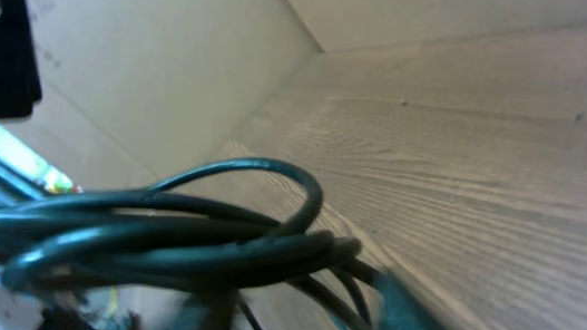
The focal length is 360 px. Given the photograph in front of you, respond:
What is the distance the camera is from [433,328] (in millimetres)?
64

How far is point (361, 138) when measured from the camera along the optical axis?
590mm

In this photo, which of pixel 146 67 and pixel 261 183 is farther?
pixel 146 67

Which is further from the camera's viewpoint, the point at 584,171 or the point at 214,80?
the point at 214,80

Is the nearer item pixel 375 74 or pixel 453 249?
pixel 453 249

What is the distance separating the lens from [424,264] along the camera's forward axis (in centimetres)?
34.9

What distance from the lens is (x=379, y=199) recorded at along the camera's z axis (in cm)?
46.0

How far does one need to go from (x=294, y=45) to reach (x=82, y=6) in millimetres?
558

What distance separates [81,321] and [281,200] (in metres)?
0.324

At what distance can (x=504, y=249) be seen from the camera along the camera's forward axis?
1.006 feet

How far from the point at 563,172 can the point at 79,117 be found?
1.011 m

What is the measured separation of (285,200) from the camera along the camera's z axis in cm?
61.1

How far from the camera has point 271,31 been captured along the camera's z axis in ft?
3.481

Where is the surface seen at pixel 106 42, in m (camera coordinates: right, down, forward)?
(-0.472, -0.309, 0.923)

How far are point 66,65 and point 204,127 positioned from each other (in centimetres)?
36.6

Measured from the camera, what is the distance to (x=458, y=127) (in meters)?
0.452

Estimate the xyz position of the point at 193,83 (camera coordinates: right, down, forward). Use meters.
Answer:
(-0.279, -0.230, 1.021)

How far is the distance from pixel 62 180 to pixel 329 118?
71.6 centimetres

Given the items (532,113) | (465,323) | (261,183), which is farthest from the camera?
(261,183)

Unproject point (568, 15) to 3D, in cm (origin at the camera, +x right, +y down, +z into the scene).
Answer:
(35.4, -19.2, 43.4)

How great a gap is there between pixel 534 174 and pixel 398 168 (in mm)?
169

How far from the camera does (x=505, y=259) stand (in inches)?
11.81

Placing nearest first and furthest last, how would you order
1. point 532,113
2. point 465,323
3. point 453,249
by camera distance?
point 465,323 → point 453,249 → point 532,113
